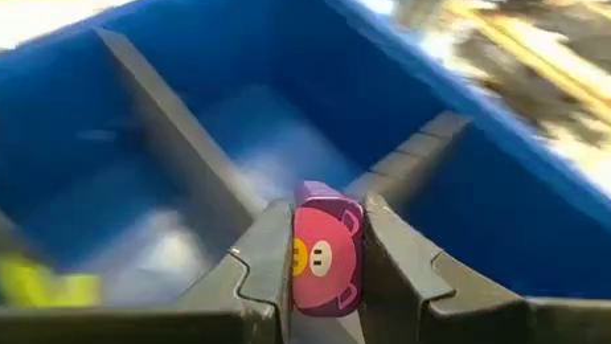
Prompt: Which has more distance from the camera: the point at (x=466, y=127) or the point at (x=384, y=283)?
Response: Probably the point at (x=466, y=127).

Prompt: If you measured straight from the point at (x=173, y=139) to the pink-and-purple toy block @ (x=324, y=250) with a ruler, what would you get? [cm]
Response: Best guess: 32.9 cm.

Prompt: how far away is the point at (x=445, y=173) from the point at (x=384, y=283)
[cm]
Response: Best guess: 37.4 cm.

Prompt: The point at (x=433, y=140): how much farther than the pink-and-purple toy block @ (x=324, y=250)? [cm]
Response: 28.0 cm behind.

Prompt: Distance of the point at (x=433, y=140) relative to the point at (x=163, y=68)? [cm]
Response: Just about 29.1 cm.

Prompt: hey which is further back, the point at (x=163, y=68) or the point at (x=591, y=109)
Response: The point at (x=591, y=109) is more distant.

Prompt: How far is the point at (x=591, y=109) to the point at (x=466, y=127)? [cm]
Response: I get 165.3 cm.

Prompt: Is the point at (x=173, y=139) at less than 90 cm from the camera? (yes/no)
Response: Yes

